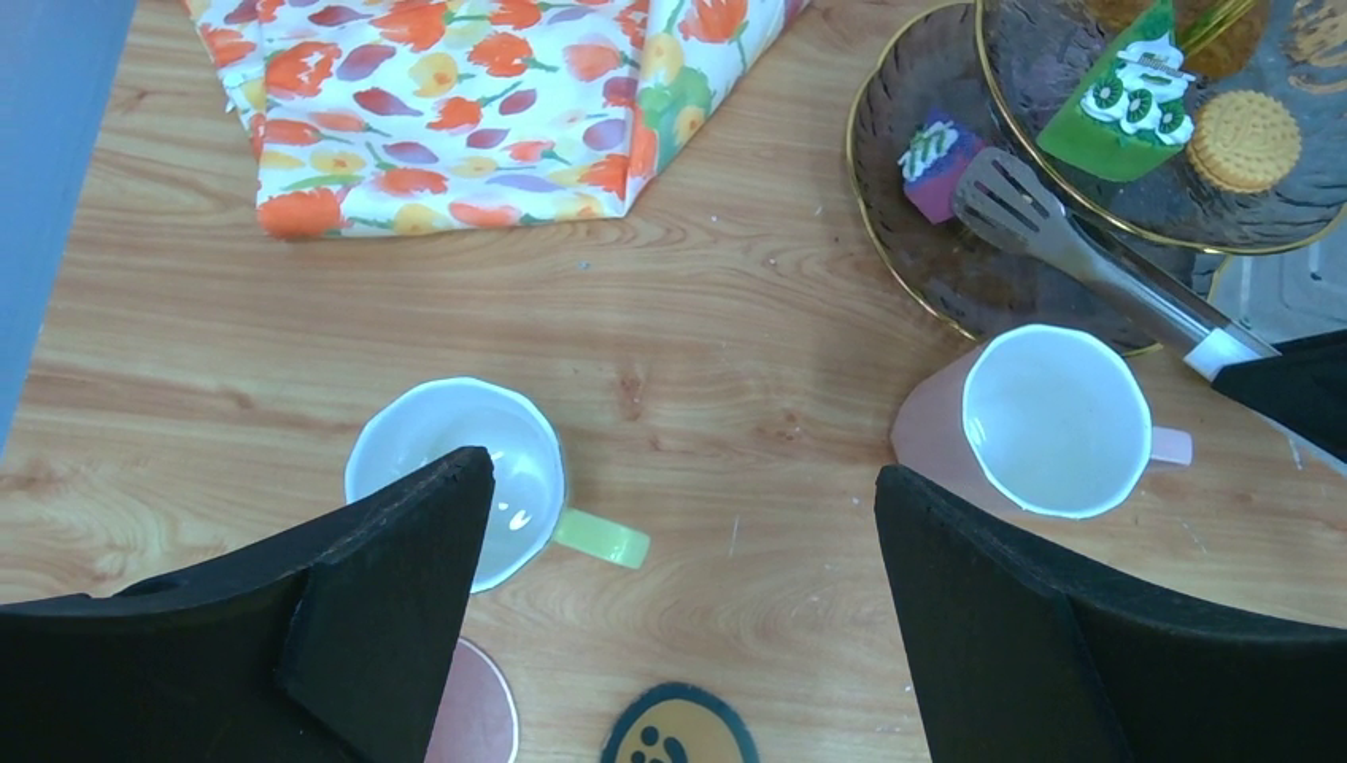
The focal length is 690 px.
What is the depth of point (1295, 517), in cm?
40.2
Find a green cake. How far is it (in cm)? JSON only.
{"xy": [1120, 127], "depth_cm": 27.4}
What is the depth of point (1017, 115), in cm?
28.9
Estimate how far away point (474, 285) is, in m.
0.39
